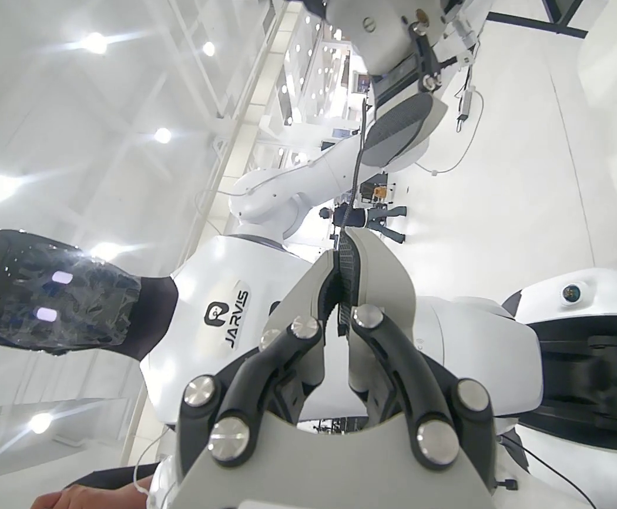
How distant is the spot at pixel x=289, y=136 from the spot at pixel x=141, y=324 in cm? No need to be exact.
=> 505
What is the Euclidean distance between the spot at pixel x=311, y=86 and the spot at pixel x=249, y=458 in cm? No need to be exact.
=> 674
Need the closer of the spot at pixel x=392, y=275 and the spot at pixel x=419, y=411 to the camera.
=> spot at pixel x=419, y=411
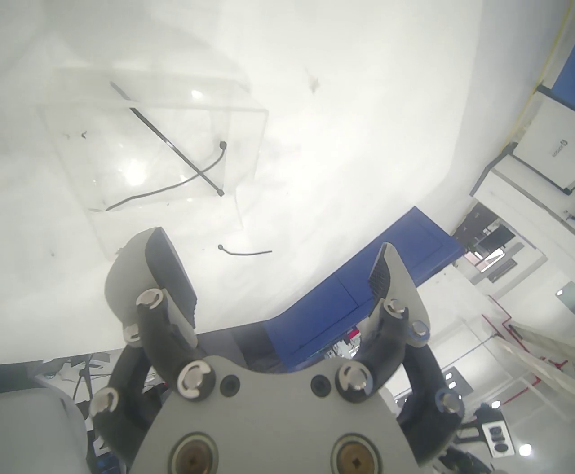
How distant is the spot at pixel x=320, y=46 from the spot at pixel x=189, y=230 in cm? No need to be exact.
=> 18
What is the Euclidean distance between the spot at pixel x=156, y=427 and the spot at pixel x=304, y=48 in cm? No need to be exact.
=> 20
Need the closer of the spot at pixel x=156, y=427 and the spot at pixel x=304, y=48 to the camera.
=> spot at pixel x=156, y=427
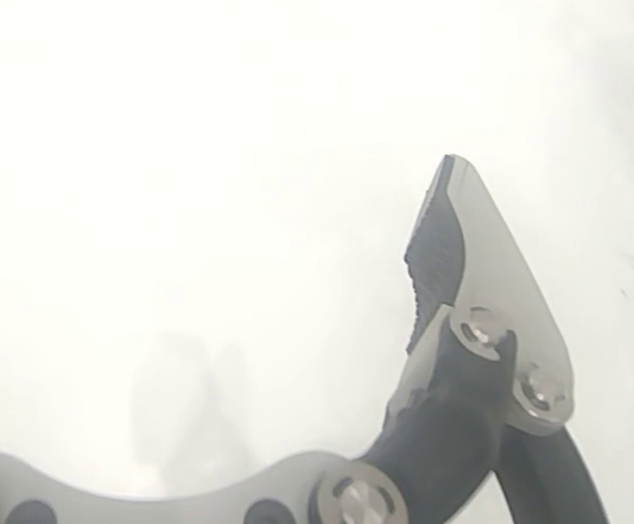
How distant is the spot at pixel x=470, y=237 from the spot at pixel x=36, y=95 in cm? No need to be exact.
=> 28
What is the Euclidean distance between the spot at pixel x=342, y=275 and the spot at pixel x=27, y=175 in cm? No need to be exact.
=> 17
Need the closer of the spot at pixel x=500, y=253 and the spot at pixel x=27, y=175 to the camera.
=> spot at pixel x=500, y=253
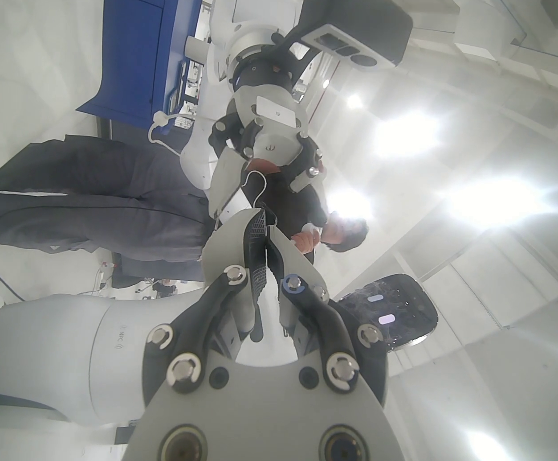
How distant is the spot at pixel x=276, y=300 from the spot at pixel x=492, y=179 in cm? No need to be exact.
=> 552
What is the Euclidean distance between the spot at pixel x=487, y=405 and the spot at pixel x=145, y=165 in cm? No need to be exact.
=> 588
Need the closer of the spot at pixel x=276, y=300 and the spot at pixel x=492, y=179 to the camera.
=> spot at pixel x=276, y=300
